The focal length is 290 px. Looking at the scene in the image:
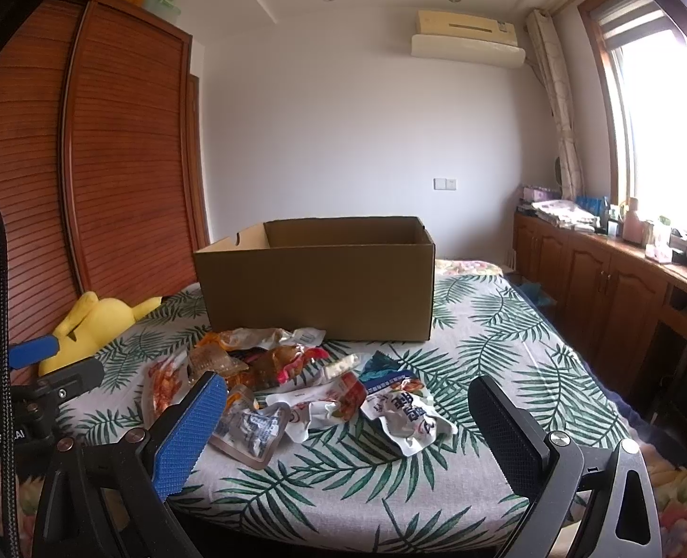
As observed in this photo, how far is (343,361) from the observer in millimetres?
282

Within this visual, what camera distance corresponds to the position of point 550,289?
5.025 feet

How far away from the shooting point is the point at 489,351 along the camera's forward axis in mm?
311

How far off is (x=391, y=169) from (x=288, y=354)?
6.624 ft

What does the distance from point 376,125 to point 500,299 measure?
1898 mm

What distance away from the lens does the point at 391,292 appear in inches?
12.83

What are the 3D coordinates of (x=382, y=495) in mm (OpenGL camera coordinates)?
(26, -148, -159)

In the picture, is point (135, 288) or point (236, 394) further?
point (135, 288)

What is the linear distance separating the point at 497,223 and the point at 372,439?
227.3 centimetres

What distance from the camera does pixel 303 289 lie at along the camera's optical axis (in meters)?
0.34

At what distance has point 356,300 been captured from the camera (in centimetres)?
33.6

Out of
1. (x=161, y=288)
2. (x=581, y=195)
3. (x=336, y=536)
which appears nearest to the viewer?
(x=336, y=536)

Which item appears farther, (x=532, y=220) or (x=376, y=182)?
(x=376, y=182)

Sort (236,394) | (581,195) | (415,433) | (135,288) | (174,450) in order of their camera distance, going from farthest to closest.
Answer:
(581,195) → (135,288) → (236,394) → (415,433) → (174,450)

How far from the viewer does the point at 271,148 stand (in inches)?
81.80

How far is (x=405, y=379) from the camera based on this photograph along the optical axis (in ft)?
0.86

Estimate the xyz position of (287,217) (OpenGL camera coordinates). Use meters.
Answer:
(-0.440, 0.490, -2.248)

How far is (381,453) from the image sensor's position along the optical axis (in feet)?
0.64

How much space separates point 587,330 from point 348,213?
5.934 ft

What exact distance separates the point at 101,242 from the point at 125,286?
0.20 meters

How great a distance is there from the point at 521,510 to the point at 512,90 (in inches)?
101.28

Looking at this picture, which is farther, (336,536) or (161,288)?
(161,288)

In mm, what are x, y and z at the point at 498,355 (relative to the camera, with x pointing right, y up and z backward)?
(184, -89, -301)
